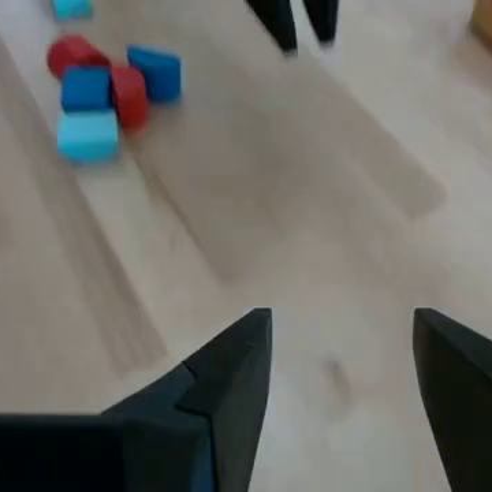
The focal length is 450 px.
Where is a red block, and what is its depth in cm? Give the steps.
Pixel: (71, 49)
Edge pixels: (46, 61), (95, 47)
Span in the image = sqrt((95 - 46)**2 + (61 - 47)**2) = 51 px
True span ~ 3.7 cm
Depth = focal length * true span / span in the image = 450 * 3.7 / 51 = 32.6 cm
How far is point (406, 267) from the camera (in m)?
0.300
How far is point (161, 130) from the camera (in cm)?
32.5
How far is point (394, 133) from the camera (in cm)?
37.5
